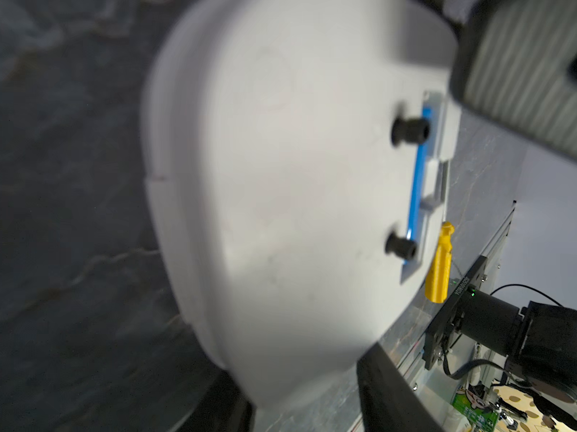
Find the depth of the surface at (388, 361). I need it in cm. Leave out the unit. 7.7
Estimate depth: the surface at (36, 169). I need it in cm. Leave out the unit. 5.1
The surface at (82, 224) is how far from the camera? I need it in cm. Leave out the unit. 5.7
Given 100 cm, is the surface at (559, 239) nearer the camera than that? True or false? true
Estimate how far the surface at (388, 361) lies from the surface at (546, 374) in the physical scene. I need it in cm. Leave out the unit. 29.6
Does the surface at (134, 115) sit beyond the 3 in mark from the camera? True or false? false
